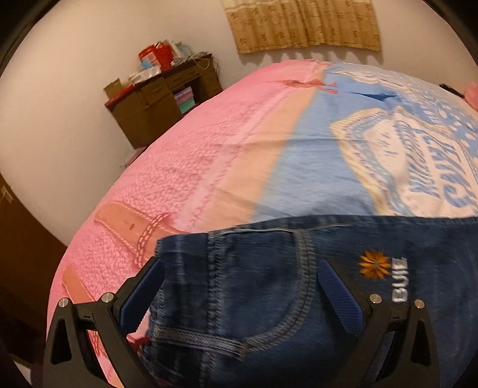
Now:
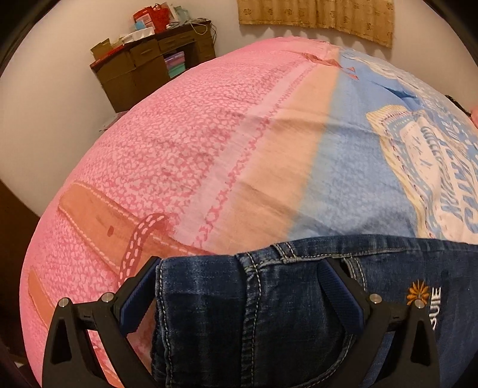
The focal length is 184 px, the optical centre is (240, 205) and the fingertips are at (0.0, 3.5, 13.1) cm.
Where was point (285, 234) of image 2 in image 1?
[247, 219]
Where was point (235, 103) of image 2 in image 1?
[218, 136]
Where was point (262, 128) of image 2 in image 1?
[236, 152]
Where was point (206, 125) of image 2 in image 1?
[196, 155]
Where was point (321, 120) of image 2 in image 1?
[282, 138]
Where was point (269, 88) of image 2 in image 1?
[246, 120]
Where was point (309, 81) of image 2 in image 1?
[282, 107]
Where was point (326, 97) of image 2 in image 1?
[294, 117]
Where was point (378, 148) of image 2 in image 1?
[336, 150]
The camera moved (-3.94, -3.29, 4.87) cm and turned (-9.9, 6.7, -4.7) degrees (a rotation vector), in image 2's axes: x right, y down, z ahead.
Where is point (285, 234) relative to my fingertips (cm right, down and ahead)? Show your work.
Match in image 1: (247, 219)
Lens distortion: small
Corrected for the turn = (247, 219) rotated by (9.9, -6.7, 4.7) degrees = (226, 187)
Shift in x = 226 − 285 = -59 px
Pixels from centre = 226 − 240 = -14 px
Depth = (focal length × move right − pixels from centre × move ahead) ÷ shift = (184 × (-3.94) − (-14) × 4.87) ÷ (-59) = (-724.96 − (-68.18)) ÷ (-59) = -656.78 ÷ (-59) = 11.1 cm
Right of the camera = (x − centre x) × depth ÷ focal length = (285 − 240) × 11.1 ÷ 184 = 2.7 cm
Down from the camera = (y − centre y) × depth ÷ focal length = (234 − 205) × 11.1 ÷ 184 = 1.7 cm
Offset = (right, down, depth) − fingertips = (2.7, 1.7, 11.1) − (0.0, 3.5, 13.1) = (2.7, -1.8, -2.0) cm
Is that point where the fingertips would close? no
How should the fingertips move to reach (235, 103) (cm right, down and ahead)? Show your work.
Match in image 1: (218, 136)
Lens distortion: noticeable, but triangulation still works here
Corrected for the turn = (218, 136) rotated by (9.9, -6.7, 4.7) degrees = (201, 92)
Shift in x = 201 − 235 = -34 px
Pixels from centre = 201 − 240 = -39 px
Depth = (focal length × move right − pixels from centre × move ahead) ÷ shift = (184 × (-3.94) − (-39) × 4.87) ÷ (-34) = (-724.96 − (-189.93)) ÷ (-34) = -535.03 ÷ (-34) = 15.7 cm
Right of the camera ≈ -0.5 cm
Down from the camera ≈ -9.8 cm
Offset = (right, down, depth) − fingertips = (-0.5, -9.8, 15.7) − (0.0, 3.5, 13.1) = (-0.5, -13.3, 2.6) cm
Is that point where the fingertips would close? no
